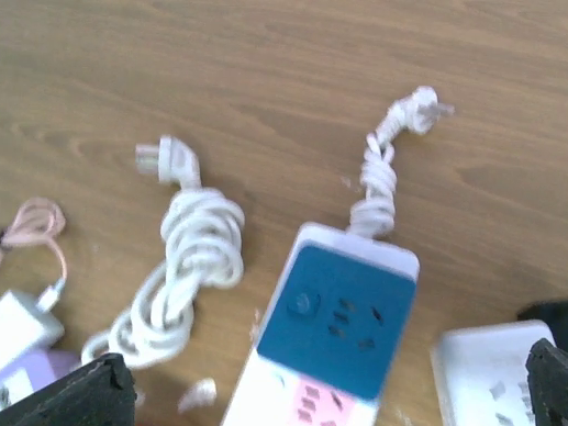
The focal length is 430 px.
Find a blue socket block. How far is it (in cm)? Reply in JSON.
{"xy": [336, 322], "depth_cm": 19.3}
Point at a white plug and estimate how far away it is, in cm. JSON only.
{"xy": [19, 324], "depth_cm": 27.4}
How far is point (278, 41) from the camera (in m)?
0.380
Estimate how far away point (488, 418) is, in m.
0.201
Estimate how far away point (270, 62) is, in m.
0.371
